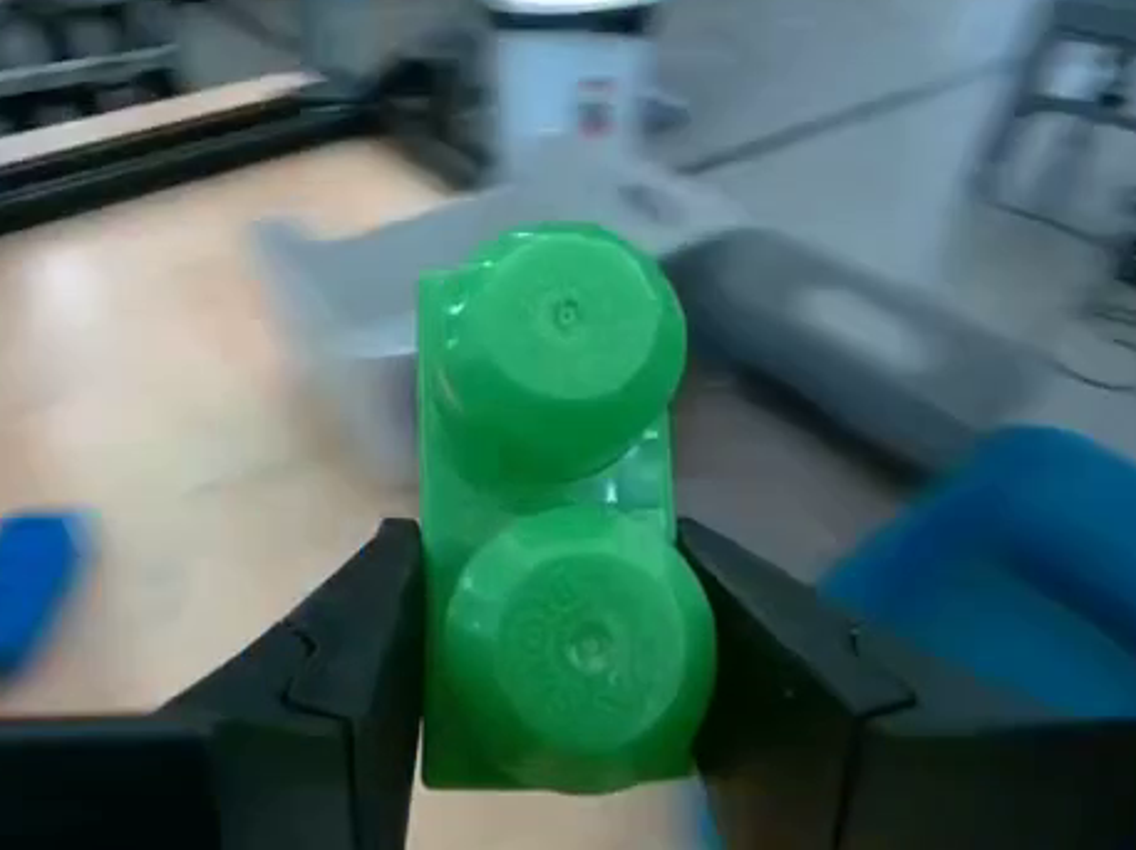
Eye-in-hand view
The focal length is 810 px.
A ruler laid along the green block at (566, 603) would read about 57 mm.
In reality, the green block at (566, 603) is 29 mm wide.
The distance from the camera to the green block at (566, 603) is 76 mm.
